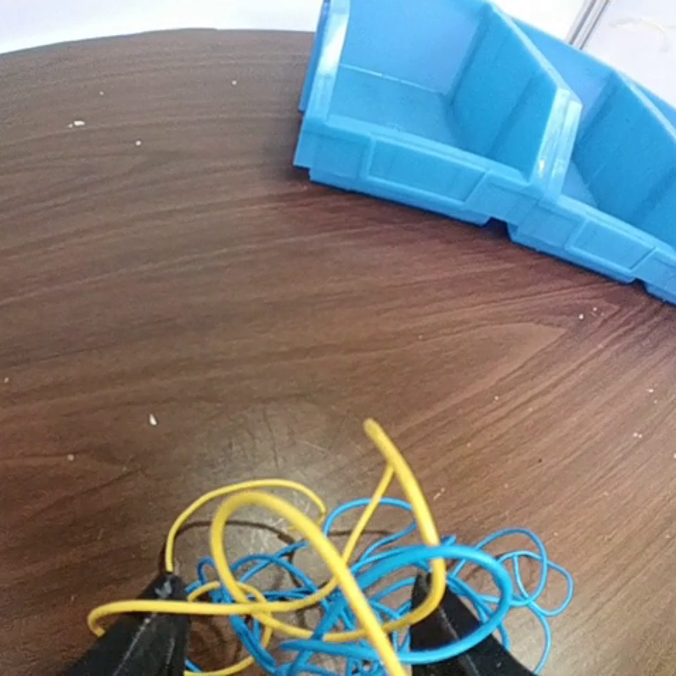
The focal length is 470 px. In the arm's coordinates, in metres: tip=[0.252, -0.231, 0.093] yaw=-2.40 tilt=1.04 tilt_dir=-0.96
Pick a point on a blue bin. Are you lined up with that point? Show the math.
Blue bin: pixel (437, 111)
Where the gripper would land if lowered straight down: (251, 613)
Offset right in the picture ≈ 0.145 m
Offset up in the picture ≈ 0.396 m
Picture right, in the arm's axes = (cos(yaw), sin(yaw)) = (cos(-2.40), sin(-2.40)) = (-0.737, -0.675)
Picture up, in the arm's axes = (-sin(yaw), cos(yaw)) = (0.675, -0.737)
Move = offset right × picture right + offset up × picture up = 0.145 × (-0.737, -0.675) + 0.396 × (0.675, -0.737) = (0.160, -0.390) m
Goal = tip + move = (0.252, -0.231) + (0.160, -0.390) = (0.412, -0.621) m
Distance to move = √(0.160² + (-0.390)²) = 0.422 m
Lined up (within 0.02 m)? 0.422 ≥ 0.02, so no
